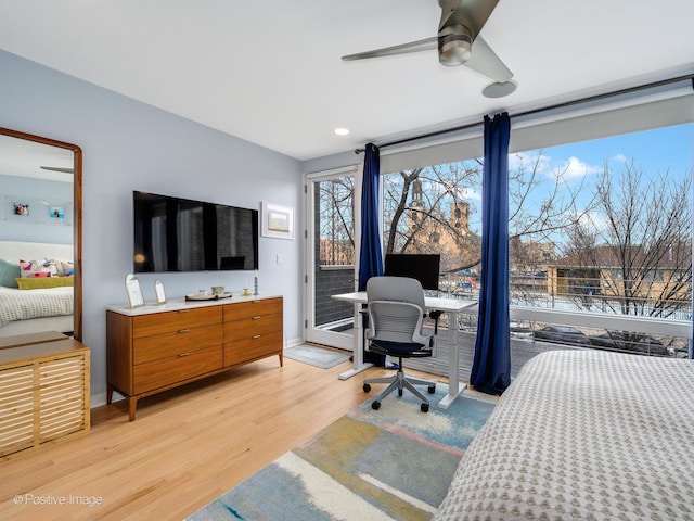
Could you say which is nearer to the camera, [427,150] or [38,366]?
[38,366]

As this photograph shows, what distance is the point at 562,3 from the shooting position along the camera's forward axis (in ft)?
5.68

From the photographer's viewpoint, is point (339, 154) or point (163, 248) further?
point (339, 154)

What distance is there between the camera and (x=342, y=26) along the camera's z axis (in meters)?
1.92

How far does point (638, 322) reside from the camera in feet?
8.36

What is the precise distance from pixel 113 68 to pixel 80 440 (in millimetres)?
2492

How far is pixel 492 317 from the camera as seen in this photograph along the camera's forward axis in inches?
115

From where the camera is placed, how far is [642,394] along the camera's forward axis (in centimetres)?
116

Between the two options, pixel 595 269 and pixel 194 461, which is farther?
pixel 595 269

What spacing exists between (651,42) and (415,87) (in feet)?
4.71

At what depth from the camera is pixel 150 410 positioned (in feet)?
8.31

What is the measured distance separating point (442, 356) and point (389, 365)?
1.86ft

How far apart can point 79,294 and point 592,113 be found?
13.8 feet

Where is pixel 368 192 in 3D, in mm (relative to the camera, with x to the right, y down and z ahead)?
(236, -758, 3723)

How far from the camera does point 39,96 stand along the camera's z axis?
2.30 m

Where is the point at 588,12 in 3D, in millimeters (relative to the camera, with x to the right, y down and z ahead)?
(1298, -1333, 1791)

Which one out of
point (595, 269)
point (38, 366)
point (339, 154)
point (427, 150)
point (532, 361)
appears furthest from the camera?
point (339, 154)

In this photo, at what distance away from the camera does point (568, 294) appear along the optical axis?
2.89 metres

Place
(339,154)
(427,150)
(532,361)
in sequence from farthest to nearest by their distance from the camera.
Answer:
(339,154) → (427,150) → (532,361)

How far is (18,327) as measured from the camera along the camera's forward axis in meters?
2.28

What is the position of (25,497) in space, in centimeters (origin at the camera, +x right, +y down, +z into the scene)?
(-157, 116, 162)

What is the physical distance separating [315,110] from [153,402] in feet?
9.18

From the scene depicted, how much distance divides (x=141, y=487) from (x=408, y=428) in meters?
1.58
